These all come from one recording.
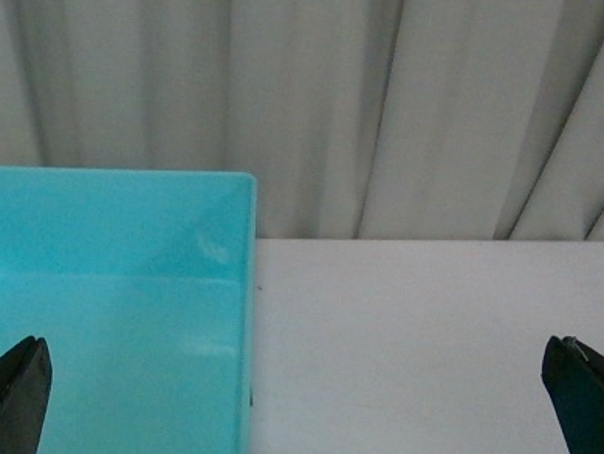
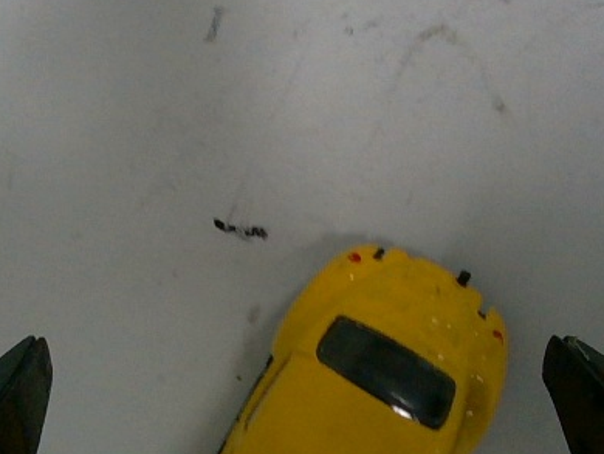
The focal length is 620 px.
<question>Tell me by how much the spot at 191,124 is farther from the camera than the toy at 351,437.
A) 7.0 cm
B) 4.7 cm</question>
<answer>B) 4.7 cm</answer>
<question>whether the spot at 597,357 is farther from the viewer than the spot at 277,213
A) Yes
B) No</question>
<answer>B) No</answer>
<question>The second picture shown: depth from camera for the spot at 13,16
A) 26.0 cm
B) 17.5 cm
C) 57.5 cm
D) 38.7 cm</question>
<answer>B) 17.5 cm</answer>
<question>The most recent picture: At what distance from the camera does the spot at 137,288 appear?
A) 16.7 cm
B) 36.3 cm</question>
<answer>A) 16.7 cm</answer>
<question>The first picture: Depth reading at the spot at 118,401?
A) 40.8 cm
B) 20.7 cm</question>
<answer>A) 40.8 cm</answer>
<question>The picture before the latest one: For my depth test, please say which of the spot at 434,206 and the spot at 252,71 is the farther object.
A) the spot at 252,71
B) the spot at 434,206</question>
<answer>B) the spot at 434,206</answer>
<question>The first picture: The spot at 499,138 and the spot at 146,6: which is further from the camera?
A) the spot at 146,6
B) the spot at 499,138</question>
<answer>B) the spot at 499,138</answer>
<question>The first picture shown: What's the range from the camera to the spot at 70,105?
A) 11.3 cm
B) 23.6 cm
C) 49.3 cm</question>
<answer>C) 49.3 cm</answer>
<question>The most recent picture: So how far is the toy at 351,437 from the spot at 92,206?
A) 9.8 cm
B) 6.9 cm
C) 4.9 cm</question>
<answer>A) 9.8 cm</answer>
